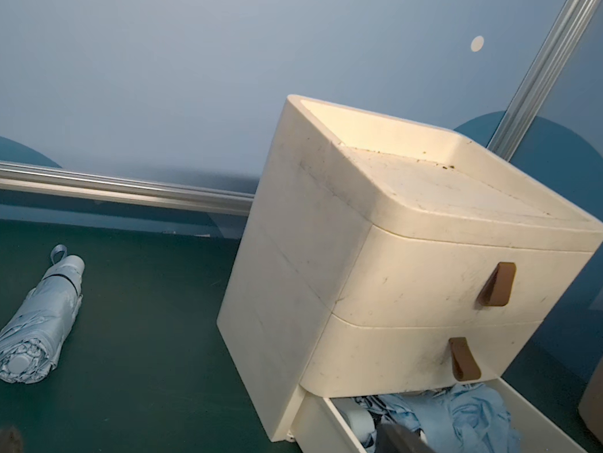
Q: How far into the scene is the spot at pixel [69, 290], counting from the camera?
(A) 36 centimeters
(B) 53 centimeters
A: A
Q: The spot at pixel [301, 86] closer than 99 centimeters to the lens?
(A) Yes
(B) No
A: A
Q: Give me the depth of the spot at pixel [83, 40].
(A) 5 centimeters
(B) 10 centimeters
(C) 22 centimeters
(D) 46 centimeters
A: D
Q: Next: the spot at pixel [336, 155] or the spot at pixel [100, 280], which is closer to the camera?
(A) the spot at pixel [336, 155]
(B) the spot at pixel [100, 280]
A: A
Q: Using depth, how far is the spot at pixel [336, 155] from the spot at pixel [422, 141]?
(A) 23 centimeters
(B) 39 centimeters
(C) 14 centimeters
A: A
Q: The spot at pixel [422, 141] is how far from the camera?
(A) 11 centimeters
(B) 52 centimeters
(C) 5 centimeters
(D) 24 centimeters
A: B
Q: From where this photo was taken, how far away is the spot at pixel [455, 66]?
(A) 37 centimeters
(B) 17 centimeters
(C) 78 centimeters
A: C
